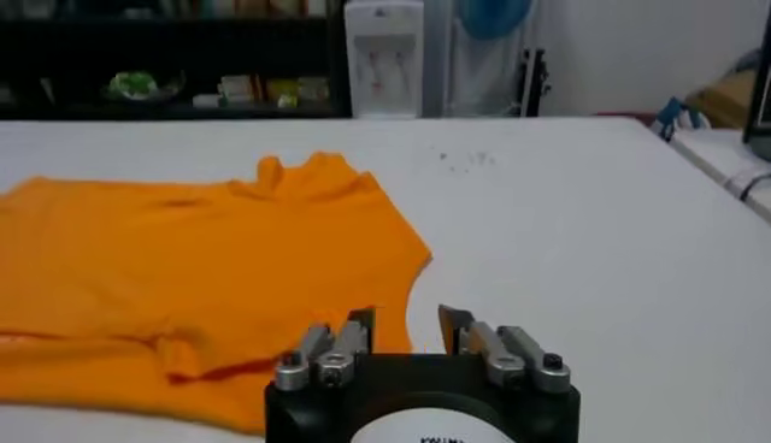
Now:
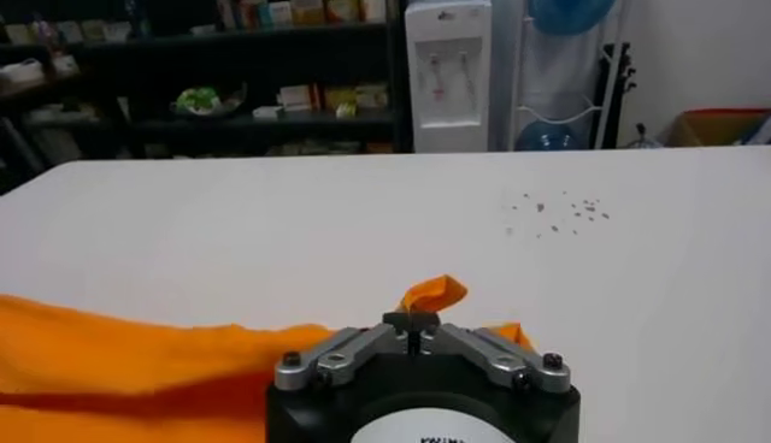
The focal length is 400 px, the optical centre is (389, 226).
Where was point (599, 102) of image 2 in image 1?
[519, 101]
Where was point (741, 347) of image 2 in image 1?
[572, 239]
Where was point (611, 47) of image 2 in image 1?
[528, 51]
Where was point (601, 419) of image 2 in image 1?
[469, 284]
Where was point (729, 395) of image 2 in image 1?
[558, 266]
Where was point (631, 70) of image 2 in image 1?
[546, 74]
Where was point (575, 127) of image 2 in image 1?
hidden
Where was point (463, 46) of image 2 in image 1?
[398, 43]
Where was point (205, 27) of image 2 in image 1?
[140, 9]
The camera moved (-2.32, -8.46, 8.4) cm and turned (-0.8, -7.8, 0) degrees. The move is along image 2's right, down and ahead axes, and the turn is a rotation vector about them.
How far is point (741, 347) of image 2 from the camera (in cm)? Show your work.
Match in image 1: (572, 239)
Lens distortion: small
Corrected for the turn = (572, 239) rotated by (0.8, 7.8, 0) degrees = (643, 234)
Parallax in y = 234 - 347 = -113 px
Pixels from centre = 234 - 226 = 8 px
Depth = (focal length × move down - pixels from centre × move ahead) / parallax = (400 × (-8.46) - 8 × 8.4) / (-113) = (-3384 - 67.2) / (-113) = -3451.2 / (-113) = 30.5 cm
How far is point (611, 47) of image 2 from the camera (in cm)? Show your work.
Match in image 1: (528, 51)
Lens distortion: small
Corrected for the turn = (528, 51) rotated by (0.8, 7.8, 0) degrees = (594, 34)
Parallax in x = 594 - 611 = -17 px
Pixels from centre = 594 - 389 = 205 px
Depth = (focal length × move right - pixels from centre × move ahead) / parallax = (400 × (-2.32) - 205 × 8.4) / (-17) = (-928 - 1722) / (-17) = -2650 / (-17) = 155.9 cm
